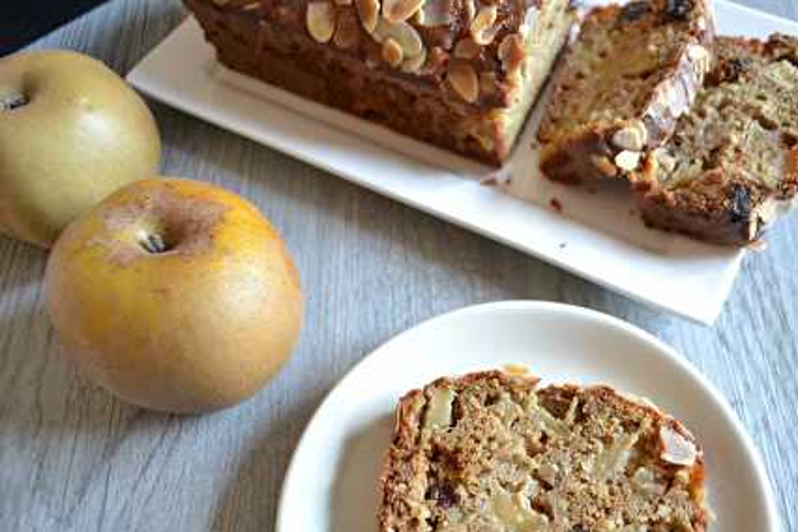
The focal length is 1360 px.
The estimated width of the yellow apple at 175,296 is 78 mm.
The range from the camera to the yellow apple at 175,296 is 397 mm.
